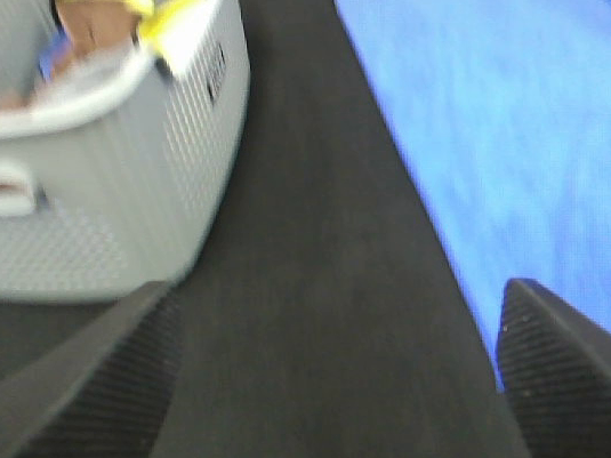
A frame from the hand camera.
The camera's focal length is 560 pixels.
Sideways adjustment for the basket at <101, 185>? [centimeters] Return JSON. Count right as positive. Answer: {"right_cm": -14.8}
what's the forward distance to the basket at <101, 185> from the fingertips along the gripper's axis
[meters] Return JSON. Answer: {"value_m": 0.235}
